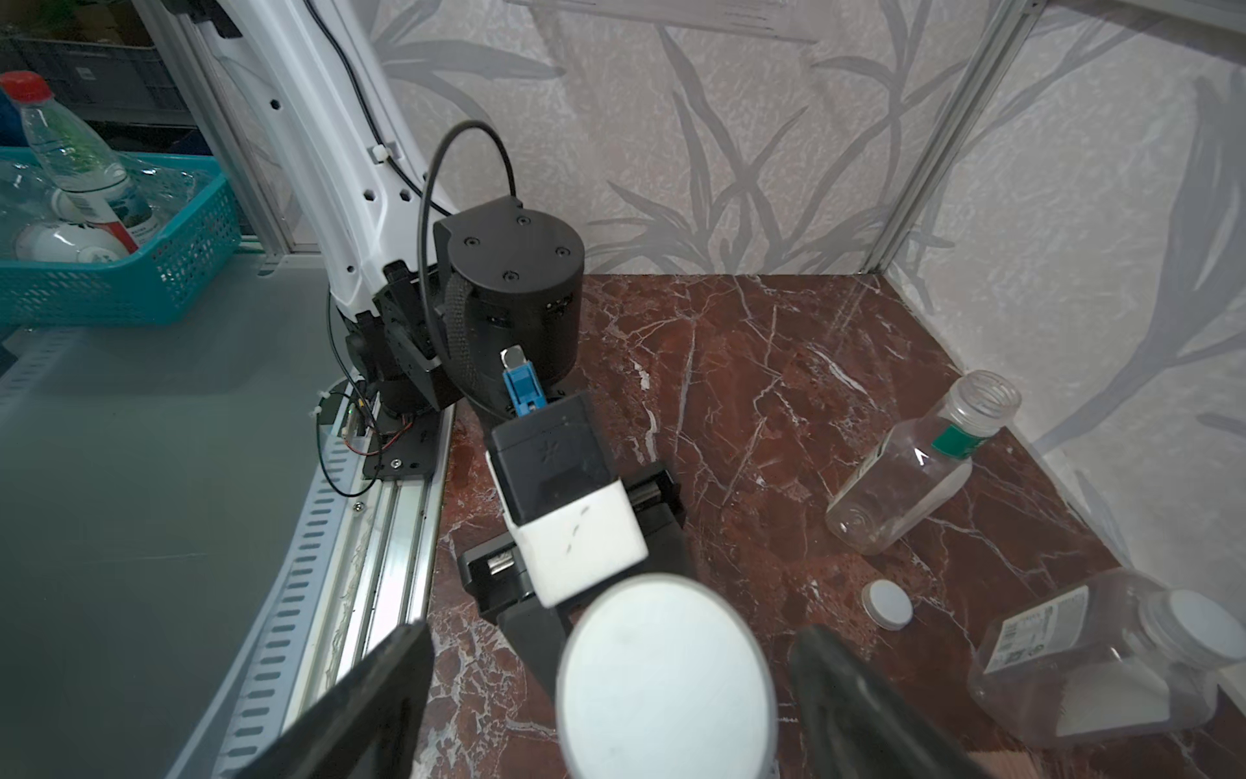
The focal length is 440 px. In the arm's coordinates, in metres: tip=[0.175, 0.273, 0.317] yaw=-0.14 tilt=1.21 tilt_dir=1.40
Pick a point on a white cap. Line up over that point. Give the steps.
White cap: pixel (889, 607)
Where the gripper would land: (611, 643)
Offset right in the picture ~ 0.283 m
Offset up in the picture ~ 0.115 m
Picture right, in the arm's axes = (cos(yaw), sin(yaw)) = (cos(-0.14), sin(-0.14)) = (0.990, -0.140)
Picture up, in the arm's axes = (-sin(yaw), cos(yaw)) = (0.140, 0.990)
Move = offset right * picture right + offset up * picture up = 0.283 * (0.990, -0.140) + 0.115 * (0.140, 0.990) = (0.296, 0.074) m
Goal = tip + move = (0.175, 0.273) + (0.296, 0.074) = (0.471, 0.347) m
Length of the move = sqrt(0.296**2 + 0.074**2) = 0.305 m
Lined up before the move (within 0.02 m)? 0.305 >= 0.02, so no
